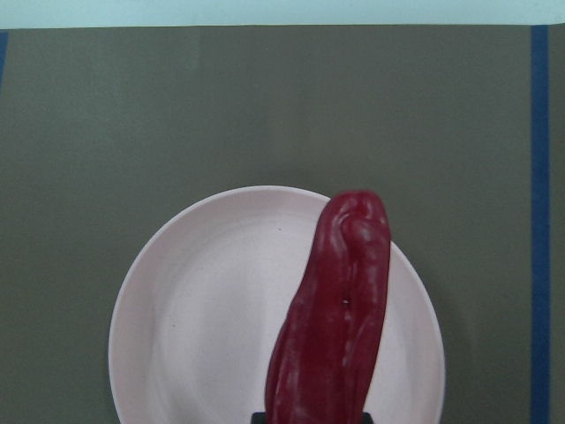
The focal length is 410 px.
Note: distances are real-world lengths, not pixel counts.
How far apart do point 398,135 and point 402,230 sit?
0.207 feet

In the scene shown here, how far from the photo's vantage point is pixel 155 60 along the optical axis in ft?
1.018

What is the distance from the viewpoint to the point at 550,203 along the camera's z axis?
0.817ft

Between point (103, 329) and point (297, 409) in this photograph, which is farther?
point (103, 329)

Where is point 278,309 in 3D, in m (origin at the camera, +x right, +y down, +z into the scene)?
(-0.003, 0.061, 0.262)

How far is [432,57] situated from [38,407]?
368mm

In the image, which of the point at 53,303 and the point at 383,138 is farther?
the point at 53,303

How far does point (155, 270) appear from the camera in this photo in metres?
0.266

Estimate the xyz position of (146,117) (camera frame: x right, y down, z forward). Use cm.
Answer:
(-10.2, -7.2, 30.6)

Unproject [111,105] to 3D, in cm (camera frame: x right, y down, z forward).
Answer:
(-13.0, -8.2, 31.2)

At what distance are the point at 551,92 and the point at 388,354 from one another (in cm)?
19.3

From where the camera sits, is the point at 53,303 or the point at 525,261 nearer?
the point at 525,261

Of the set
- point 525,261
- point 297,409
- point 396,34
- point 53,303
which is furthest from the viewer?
point 53,303

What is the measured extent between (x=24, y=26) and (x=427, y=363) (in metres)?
0.394

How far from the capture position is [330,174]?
0.902 ft

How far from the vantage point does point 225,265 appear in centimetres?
27.2

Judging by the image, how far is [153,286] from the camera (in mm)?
268

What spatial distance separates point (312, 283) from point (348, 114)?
0.158m

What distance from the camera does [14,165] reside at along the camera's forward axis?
32.1 centimetres

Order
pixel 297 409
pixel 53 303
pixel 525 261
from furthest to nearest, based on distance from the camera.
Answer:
pixel 53 303 > pixel 525 261 > pixel 297 409

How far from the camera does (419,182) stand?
0.264 meters

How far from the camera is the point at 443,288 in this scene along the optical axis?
0.832 ft

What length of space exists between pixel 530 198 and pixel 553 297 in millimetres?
60
